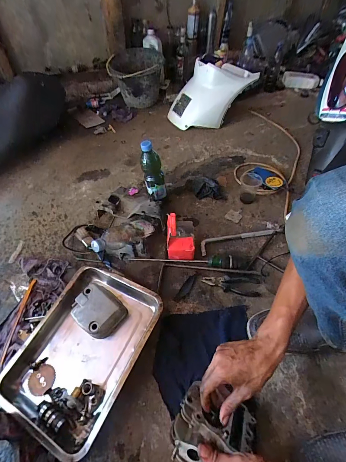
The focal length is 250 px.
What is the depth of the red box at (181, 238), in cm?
71.1
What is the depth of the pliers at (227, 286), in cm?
68.0
